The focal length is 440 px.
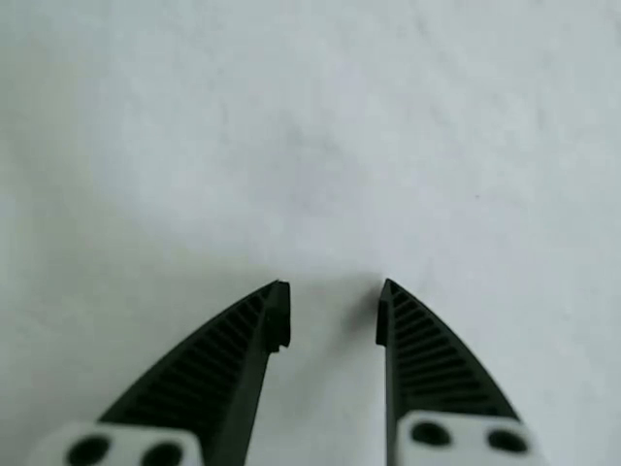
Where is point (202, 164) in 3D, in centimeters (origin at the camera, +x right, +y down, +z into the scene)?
(-3.1, -2.0, 14.1)

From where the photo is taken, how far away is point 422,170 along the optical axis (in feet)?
0.479

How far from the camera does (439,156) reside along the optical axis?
146mm

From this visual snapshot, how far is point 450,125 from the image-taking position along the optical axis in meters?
0.146

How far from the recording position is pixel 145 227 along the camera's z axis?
142 millimetres

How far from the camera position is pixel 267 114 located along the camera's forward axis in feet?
0.462

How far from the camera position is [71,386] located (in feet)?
0.480

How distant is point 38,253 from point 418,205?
4.91 inches

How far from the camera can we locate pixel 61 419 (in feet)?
0.480

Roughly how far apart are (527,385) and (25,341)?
0.560 ft

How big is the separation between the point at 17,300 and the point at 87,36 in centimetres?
8.7

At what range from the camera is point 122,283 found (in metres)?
0.144

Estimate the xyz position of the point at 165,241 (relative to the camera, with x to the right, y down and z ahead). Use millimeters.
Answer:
(-44, 5, 143)

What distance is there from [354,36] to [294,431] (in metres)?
0.133

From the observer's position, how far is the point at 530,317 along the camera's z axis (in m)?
0.153

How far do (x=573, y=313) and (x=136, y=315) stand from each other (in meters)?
0.149

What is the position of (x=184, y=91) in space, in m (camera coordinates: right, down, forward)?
(-0.036, -0.042, 0.139)

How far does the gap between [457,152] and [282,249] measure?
66mm
